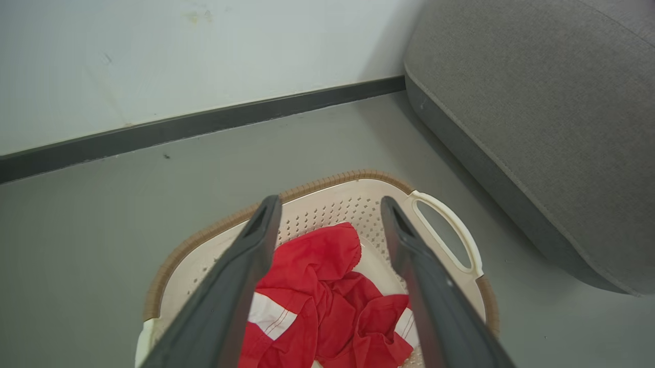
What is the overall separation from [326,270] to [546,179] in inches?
13.45

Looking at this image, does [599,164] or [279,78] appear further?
[279,78]

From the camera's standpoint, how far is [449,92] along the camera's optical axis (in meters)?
0.44

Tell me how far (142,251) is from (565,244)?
0.63 m

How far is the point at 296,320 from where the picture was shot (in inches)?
12.31

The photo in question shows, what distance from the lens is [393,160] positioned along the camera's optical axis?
52.7cm

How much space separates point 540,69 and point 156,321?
0.51 metres

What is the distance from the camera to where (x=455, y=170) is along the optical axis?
53.8 centimetres

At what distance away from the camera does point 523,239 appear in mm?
477

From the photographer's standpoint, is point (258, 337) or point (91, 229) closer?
point (258, 337)

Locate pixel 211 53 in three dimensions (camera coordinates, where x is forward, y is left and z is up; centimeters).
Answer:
(38.3, 18.6, 22.7)

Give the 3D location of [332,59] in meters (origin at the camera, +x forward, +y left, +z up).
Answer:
(0.494, -0.006, 0.278)

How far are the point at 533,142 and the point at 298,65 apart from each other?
412 millimetres

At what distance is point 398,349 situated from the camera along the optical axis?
0.30 m

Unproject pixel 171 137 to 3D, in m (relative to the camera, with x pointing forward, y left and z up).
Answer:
(0.459, 0.298, 0.112)

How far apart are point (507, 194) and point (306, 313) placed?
37.9 cm

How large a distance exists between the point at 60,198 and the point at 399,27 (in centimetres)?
69.0

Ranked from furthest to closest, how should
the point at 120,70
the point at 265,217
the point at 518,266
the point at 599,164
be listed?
the point at 518,266, the point at 120,70, the point at 599,164, the point at 265,217

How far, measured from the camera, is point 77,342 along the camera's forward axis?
29.1 centimetres

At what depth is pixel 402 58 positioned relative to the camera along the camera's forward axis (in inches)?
22.39

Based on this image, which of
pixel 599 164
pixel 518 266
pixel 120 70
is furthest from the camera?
pixel 518 266

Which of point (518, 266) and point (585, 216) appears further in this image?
point (518, 266)

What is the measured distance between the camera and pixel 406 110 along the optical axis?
24.28 inches
